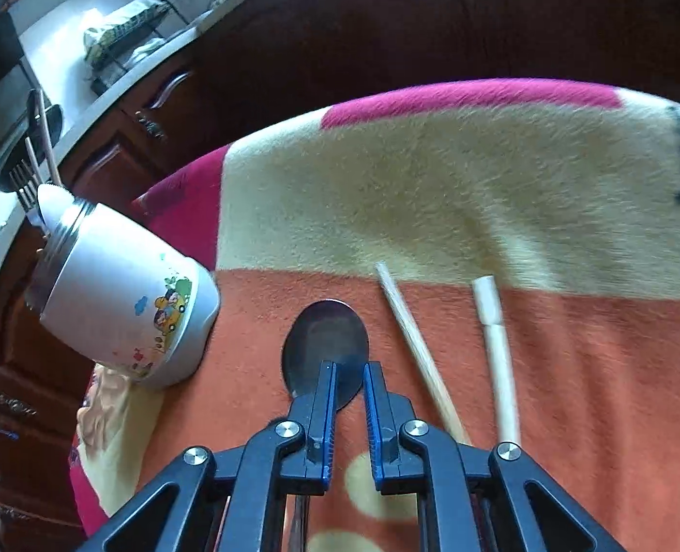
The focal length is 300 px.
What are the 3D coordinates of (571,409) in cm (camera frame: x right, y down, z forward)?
(8.5, 4.7, 7.6)

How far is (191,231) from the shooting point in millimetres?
242

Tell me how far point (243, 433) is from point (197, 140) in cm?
91.8

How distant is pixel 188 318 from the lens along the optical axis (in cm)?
17.5

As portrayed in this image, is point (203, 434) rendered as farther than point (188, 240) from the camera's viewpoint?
No

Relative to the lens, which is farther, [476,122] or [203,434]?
[203,434]

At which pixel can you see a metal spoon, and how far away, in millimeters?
[324,342], 132 millimeters

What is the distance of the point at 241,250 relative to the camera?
0.659 ft

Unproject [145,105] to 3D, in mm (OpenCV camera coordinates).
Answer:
(-552, -497, 616)

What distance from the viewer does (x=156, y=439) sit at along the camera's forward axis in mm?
168

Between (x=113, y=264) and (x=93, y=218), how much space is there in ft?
0.110

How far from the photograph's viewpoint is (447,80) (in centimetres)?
65.1

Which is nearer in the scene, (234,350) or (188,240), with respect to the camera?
(234,350)

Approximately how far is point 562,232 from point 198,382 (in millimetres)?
219

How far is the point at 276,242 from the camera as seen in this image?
183mm

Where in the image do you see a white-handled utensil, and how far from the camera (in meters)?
[496,354], 0.099 meters

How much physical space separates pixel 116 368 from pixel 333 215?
7.04 inches

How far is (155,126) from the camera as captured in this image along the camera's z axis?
0.660 metres

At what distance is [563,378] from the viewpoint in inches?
3.27

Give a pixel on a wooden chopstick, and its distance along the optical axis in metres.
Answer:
(414, 339), 0.119 metres
